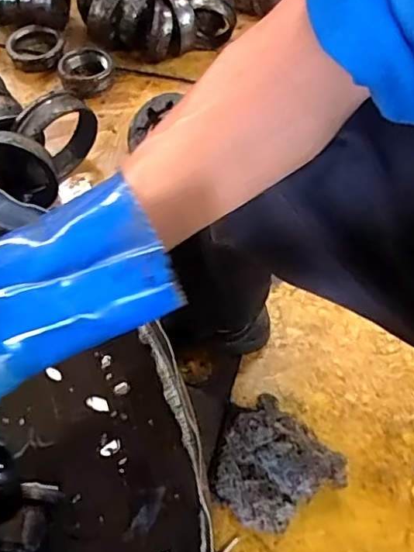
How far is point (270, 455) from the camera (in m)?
0.678
